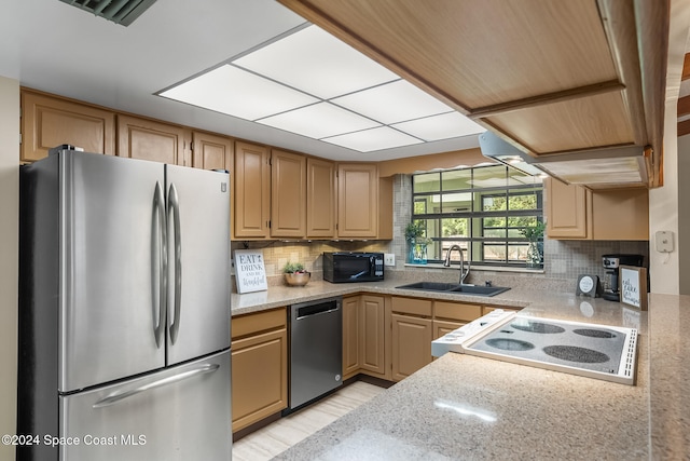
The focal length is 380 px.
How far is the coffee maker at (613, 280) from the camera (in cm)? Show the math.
Edges: (618, 253), (618, 301)
True size ≈ 32.5 cm
Size in the image = 301 − 253 = 48 px
Depth = focal length × true size / size in the image = 380 × 32.5 / 48 = 257.3 cm
